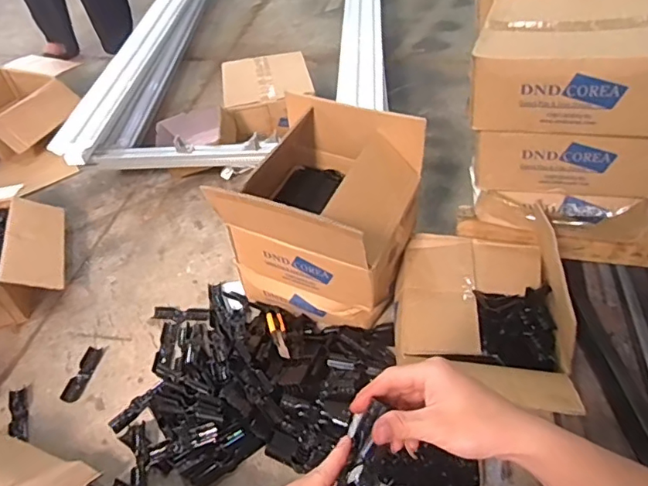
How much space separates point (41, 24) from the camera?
6.711 feet

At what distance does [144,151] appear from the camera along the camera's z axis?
1.42 metres

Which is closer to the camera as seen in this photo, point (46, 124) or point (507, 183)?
point (507, 183)

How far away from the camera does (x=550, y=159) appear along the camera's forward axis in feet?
3.12

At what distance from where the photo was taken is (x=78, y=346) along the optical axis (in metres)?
1.17

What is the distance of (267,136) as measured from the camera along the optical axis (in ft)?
5.28

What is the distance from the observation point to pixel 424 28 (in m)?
2.15

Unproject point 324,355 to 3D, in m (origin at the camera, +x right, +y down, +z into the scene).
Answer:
(0.001, 0.225, 1.068)

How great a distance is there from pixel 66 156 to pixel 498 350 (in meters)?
1.14

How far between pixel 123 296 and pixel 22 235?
0.28 meters

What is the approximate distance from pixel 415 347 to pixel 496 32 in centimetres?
56.1

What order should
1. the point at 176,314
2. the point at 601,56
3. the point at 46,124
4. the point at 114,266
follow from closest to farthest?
1. the point at 601,56
2. the point at 176,314
3. the point at 114,266
4. the point at 46,124

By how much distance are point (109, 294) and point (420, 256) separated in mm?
740

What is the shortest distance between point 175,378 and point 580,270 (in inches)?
35.23

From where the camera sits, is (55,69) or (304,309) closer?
(304,309)

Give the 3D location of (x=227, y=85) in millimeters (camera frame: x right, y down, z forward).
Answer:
(-304, -497, 1687)

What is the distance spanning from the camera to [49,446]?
1.00m

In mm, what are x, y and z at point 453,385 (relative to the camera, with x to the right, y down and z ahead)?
(110, 121, 454)

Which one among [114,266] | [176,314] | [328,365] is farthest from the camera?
[114,266]

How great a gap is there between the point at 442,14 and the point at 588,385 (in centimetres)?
161.2

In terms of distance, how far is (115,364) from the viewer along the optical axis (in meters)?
1.13

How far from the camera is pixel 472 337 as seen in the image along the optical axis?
0.96 metres

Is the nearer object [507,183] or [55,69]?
[507,183]
